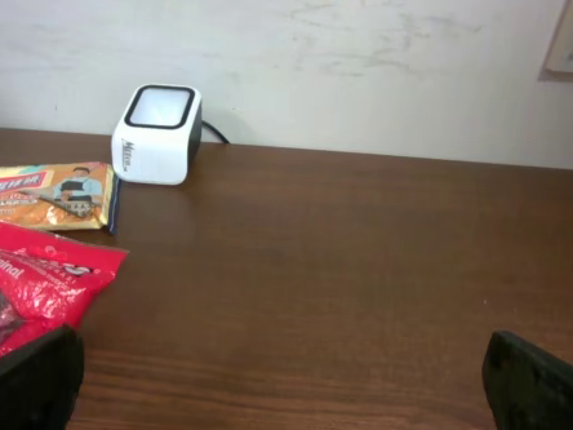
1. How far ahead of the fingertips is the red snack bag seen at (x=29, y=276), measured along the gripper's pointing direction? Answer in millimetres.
Approx. 164 mm.
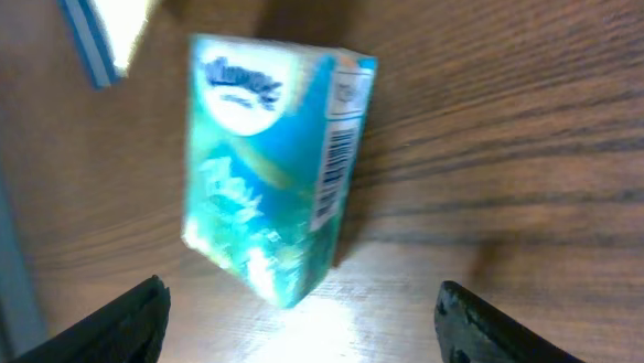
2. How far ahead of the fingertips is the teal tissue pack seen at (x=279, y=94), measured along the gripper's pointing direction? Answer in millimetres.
Approx. 19 mm.
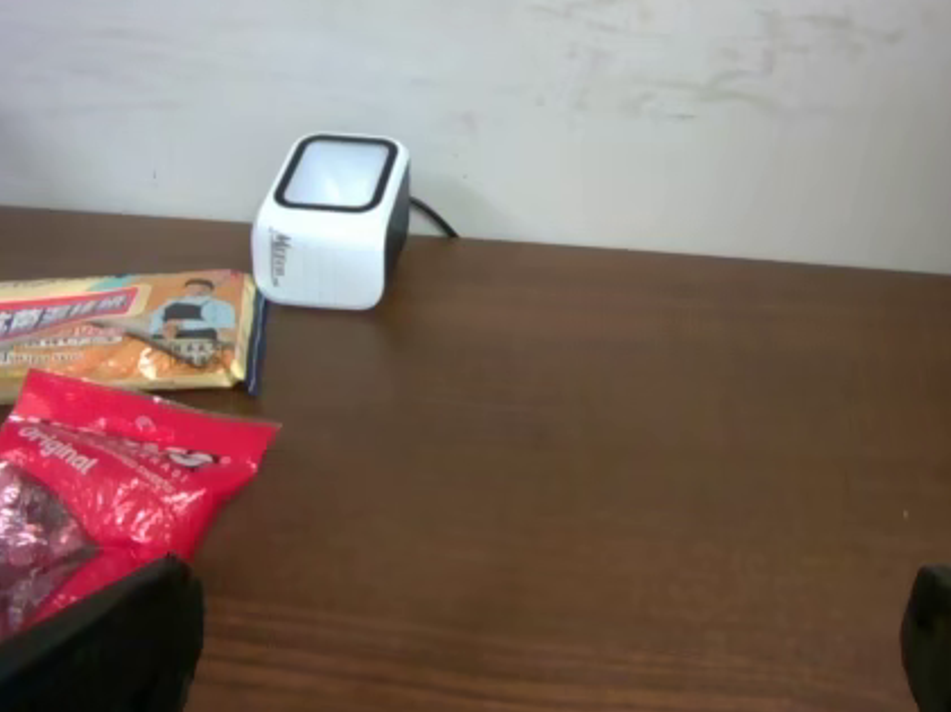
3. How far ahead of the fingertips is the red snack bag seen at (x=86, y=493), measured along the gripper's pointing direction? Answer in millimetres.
Approx. 154 mm.
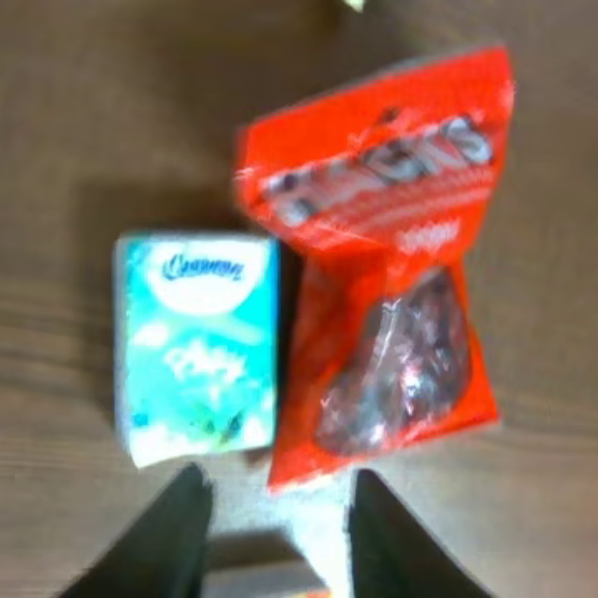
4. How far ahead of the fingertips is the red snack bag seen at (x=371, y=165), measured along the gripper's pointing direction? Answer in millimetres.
Approx. 111 mm.
